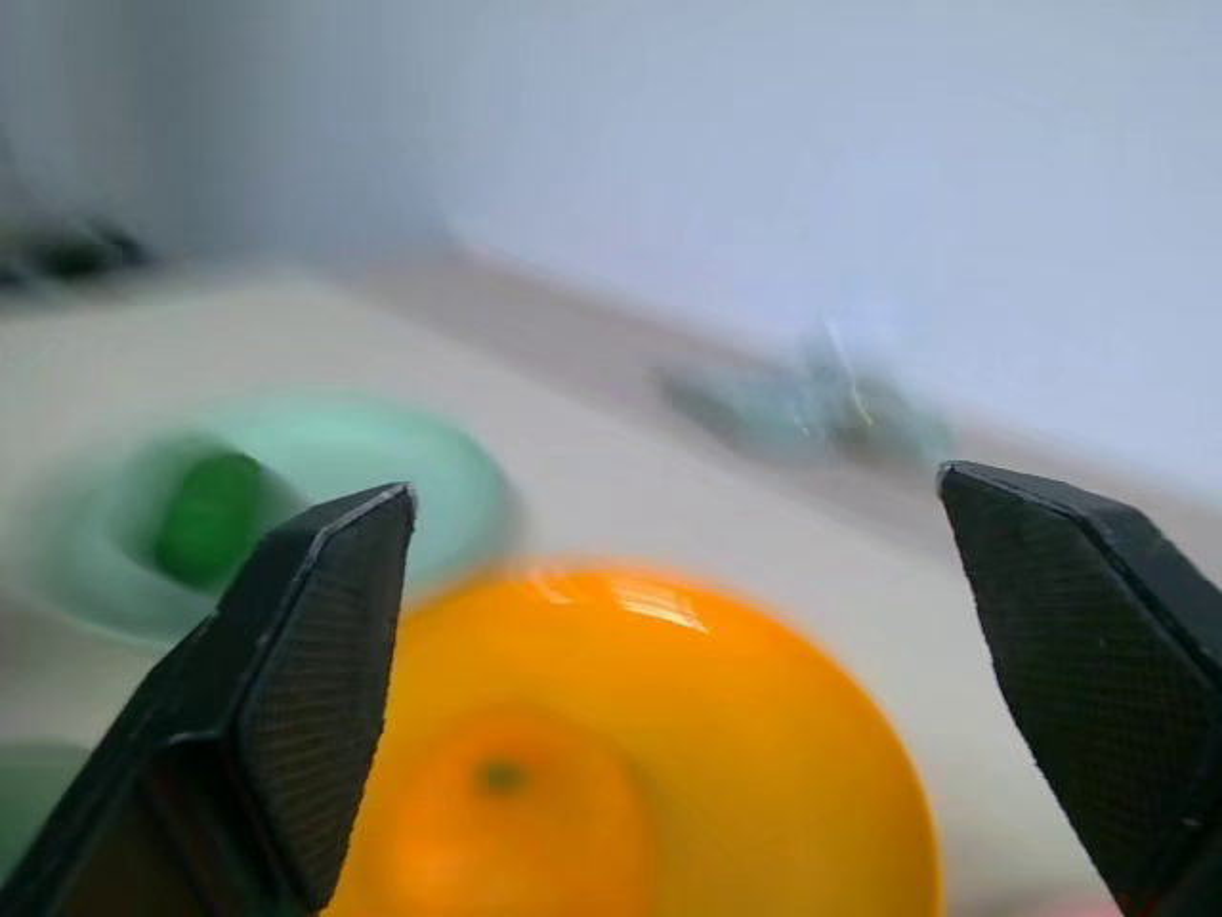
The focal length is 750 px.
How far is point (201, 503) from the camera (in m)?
0.316
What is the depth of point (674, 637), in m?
0.307
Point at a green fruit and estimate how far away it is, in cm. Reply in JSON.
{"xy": [209, 512], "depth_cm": 31.4}
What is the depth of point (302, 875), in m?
0.066
